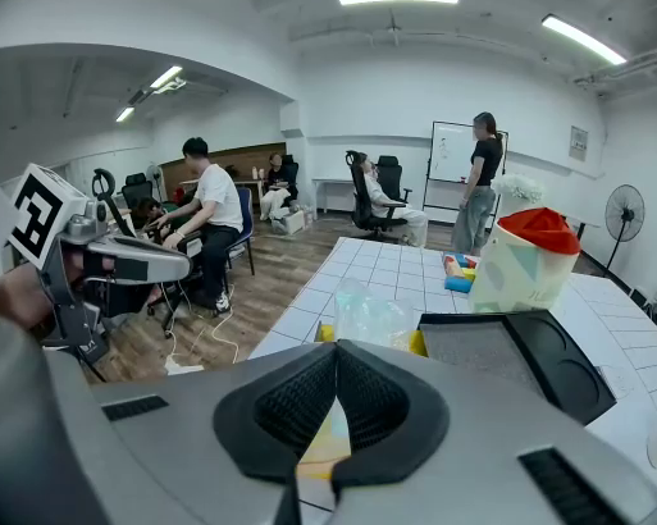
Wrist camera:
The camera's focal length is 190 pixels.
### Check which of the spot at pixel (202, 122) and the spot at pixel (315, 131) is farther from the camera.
Looks like the spot at pixel (202, 122).

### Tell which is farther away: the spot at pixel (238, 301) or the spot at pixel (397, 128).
The farther one is the spot at pixel (397, 128).

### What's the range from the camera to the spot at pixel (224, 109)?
10.8 ft.

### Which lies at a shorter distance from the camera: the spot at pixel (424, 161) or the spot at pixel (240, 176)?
Pretty sure it's the spot at pixel (424, 161).

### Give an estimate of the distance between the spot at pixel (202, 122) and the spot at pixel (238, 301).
15.8 ft or so.

